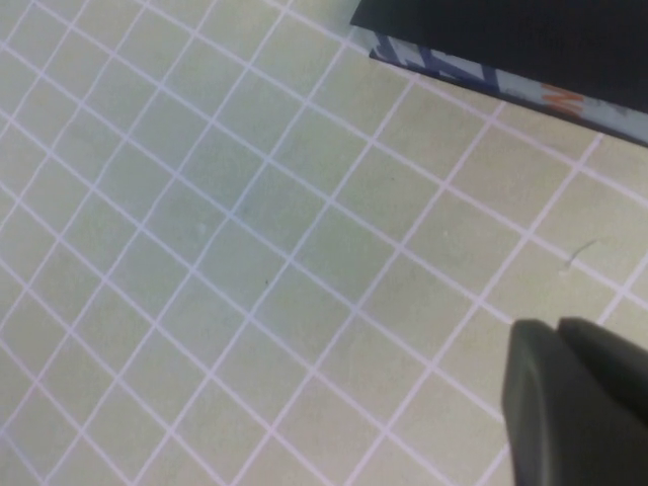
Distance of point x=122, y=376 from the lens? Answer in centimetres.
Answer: approximately 36.1 cm
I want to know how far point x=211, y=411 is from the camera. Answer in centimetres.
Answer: approximately 33.6 cm
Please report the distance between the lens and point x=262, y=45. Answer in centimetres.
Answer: approximately 36.3 cm
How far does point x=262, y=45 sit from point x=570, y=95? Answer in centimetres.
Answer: approximately 18.0 cm
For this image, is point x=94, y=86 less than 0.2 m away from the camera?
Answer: no
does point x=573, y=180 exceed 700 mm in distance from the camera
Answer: no
